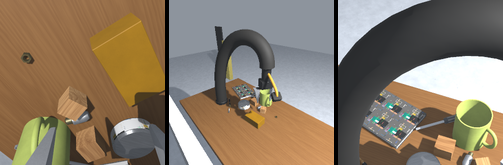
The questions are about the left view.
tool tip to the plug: 17.2 cm
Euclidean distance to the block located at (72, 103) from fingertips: 13.3 cm
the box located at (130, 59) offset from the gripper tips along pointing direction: 10.2 cm
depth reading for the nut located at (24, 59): 25.3 cm
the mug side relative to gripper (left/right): left
